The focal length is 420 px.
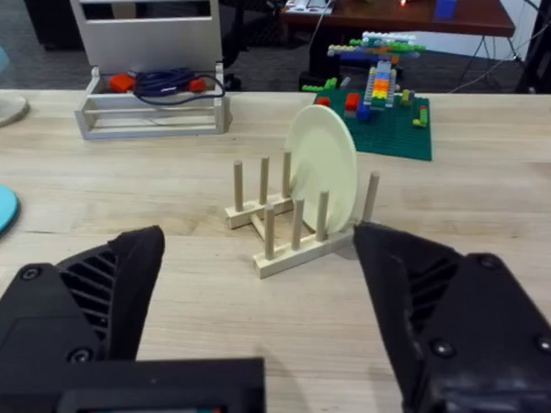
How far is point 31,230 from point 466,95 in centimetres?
59.9

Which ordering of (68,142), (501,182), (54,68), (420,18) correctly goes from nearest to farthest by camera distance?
(501,182)
(68,142)
(420,18)
(54,68)

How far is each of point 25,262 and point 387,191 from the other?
0.365 m

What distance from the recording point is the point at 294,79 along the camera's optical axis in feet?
7.949

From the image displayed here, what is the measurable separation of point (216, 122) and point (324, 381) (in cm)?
35.1

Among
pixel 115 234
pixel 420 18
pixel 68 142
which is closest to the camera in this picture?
pixel 115 234

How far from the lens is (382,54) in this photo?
52.4 cm

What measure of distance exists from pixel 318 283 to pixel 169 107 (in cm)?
30.7

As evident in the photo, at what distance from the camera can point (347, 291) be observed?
356 mm

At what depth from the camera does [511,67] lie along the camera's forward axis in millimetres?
2682

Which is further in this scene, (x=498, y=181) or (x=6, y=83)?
(x=6, y=83)

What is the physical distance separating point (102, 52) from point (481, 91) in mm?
2422

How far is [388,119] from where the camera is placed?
1.853ft

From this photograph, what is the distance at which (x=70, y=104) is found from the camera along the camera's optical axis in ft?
1.984

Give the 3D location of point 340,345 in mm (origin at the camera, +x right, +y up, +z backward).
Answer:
(48, -104, -317)

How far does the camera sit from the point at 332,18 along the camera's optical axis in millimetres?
1254

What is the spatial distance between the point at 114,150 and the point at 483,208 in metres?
0.426

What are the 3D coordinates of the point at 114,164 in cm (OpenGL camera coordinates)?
(-19.3, 5.0, -49.2)

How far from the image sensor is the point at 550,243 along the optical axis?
40.3 cm

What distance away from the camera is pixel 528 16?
2.318m

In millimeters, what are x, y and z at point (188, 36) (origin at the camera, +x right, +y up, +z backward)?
(-117, 229, -555)

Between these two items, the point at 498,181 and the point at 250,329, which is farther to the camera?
the point at 498,181

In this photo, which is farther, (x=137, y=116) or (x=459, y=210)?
(x=137, y=116)
